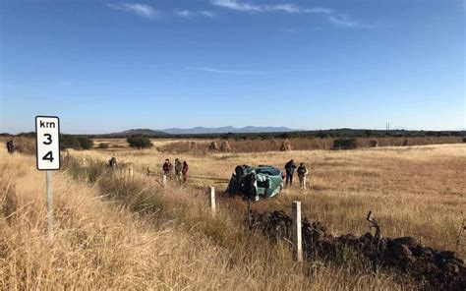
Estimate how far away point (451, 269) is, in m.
7.639
